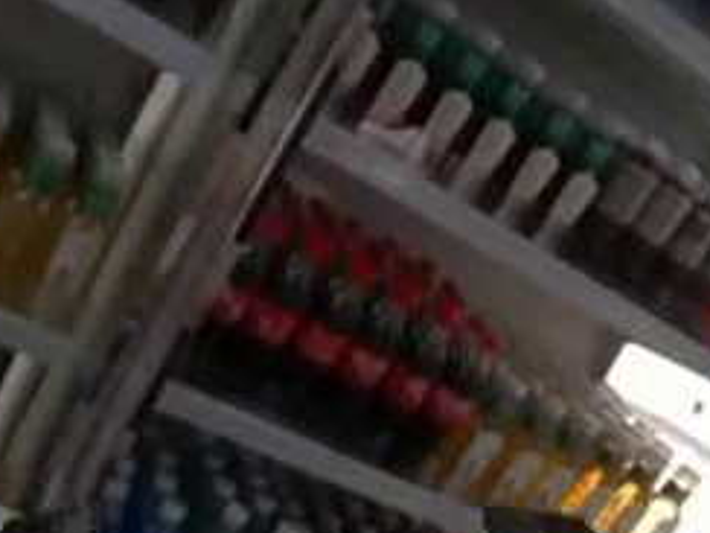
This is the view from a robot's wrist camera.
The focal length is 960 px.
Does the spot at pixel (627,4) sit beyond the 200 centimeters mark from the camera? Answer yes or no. No.
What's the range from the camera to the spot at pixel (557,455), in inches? ~53.9 inches.
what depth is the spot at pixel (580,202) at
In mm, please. ~1290 millimeters.
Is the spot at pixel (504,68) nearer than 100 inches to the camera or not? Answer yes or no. Yes.
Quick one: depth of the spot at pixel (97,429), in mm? ~984 millimeters.
